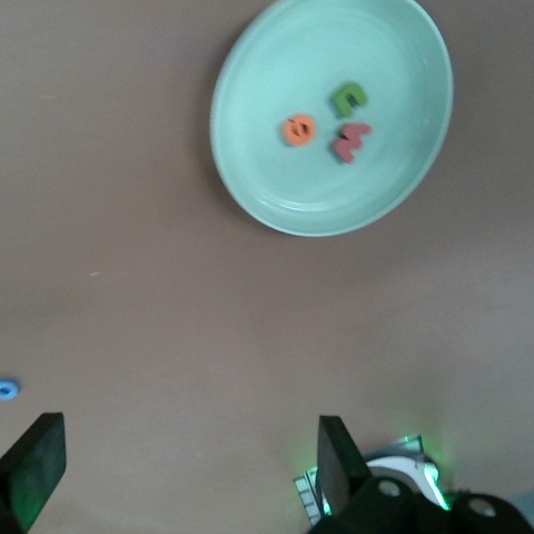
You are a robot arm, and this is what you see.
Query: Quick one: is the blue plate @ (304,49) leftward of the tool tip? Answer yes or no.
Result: No.
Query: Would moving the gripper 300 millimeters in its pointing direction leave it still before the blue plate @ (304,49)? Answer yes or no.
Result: No.
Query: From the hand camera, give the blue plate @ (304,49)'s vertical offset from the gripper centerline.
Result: 210 millimeters up.
